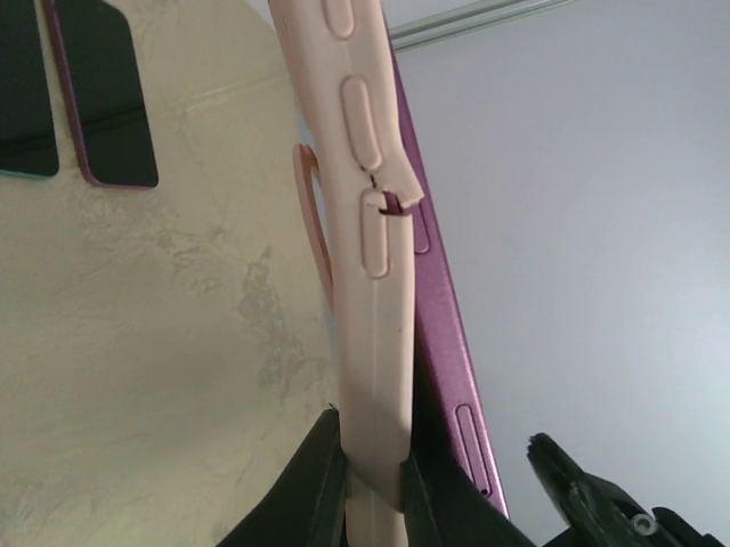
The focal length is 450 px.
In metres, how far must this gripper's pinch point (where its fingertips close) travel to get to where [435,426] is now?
0.025

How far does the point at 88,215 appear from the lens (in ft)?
1.035

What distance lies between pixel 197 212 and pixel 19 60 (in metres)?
0.186

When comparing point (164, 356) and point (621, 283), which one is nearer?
point (164, 356)

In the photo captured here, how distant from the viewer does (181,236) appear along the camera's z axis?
1.342ft

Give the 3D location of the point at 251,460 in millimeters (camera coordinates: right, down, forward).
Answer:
(-120, 194, 461)

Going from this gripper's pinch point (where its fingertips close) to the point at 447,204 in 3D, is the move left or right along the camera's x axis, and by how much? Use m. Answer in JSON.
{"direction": "right", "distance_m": 0.132}

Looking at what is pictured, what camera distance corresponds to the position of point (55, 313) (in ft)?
0.924

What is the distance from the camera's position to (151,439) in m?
0.339

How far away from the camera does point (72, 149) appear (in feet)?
1.019

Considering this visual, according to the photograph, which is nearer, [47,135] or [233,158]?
[47,135]

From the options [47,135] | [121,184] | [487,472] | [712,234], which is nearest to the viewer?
[487,472]

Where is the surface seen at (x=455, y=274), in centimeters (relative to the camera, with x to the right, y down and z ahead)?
(14.6, -0.1, 73.1)

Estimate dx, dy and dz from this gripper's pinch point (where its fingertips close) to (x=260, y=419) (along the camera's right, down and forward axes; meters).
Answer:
(-0.118, 0.126, 0.393)

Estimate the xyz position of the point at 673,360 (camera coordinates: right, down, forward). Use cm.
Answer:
(45.3, 12.7, 65.1)

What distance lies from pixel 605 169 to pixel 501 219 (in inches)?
6.61

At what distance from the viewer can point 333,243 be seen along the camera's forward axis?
0.064m

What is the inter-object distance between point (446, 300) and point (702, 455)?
2.594 ft

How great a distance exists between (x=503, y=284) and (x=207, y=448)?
0.500m

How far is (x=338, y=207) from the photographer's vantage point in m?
0.062

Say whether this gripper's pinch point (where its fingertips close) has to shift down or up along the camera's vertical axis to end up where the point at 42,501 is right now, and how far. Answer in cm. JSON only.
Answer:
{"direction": "down", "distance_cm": 9.9}

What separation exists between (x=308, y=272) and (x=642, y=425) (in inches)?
21.80

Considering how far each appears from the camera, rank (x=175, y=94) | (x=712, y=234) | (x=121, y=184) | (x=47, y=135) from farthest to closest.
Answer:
(x=712, y=234)
(x=175, y=94)
(x=121, y=184)
(x=47, y=135)

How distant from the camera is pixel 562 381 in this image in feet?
2.269

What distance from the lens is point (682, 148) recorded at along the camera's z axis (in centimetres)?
64.1

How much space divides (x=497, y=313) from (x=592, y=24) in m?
0.464

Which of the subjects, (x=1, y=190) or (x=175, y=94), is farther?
(x=175, y=94)
